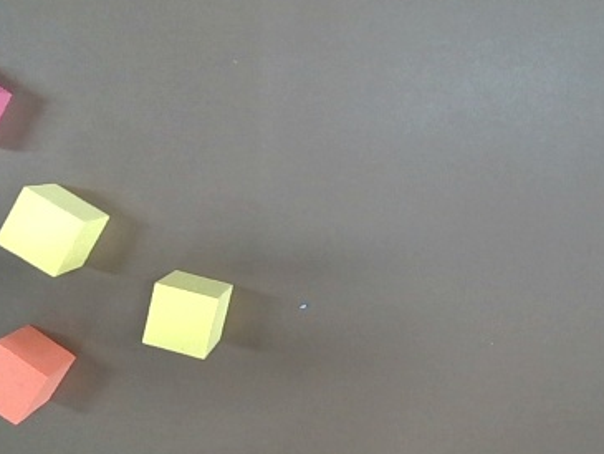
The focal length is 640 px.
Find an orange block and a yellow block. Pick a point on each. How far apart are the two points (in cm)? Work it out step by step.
Orange block: at (27, 365), depth: about 60.5 cm
Yellow block: at (52, 227), depth: about 58.2 cm
Offset in the image plane: about 13.5 cm
Depth offset = 60.5 - 58.2 = 2.3 cm
Distance = sqrt(offset in the image plane^2 + depth offset^2) = sqrt(13.5^2 + 2.3^2) = 13.7 cm
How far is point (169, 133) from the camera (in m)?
0.625
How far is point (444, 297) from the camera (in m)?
0.648
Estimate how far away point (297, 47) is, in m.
0.609
